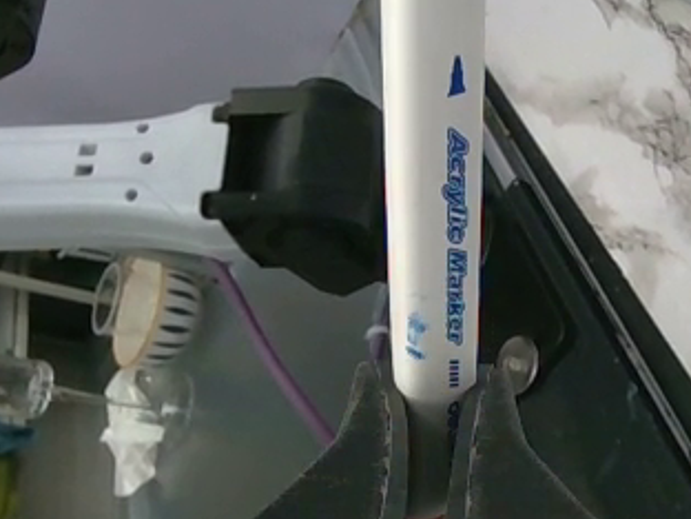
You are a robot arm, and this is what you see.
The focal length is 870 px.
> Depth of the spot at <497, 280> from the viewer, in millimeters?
Roughly 454 millimeters
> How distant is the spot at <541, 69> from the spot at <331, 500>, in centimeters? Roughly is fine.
Roughly 42 centimeters
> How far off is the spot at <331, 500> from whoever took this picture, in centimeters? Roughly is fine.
Roughly 9 centimeters
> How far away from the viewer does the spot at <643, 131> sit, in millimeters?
Roughly 393 millimeters
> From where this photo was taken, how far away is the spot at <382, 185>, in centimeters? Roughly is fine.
Roughly 41 centimeters
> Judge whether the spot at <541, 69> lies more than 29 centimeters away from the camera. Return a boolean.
True
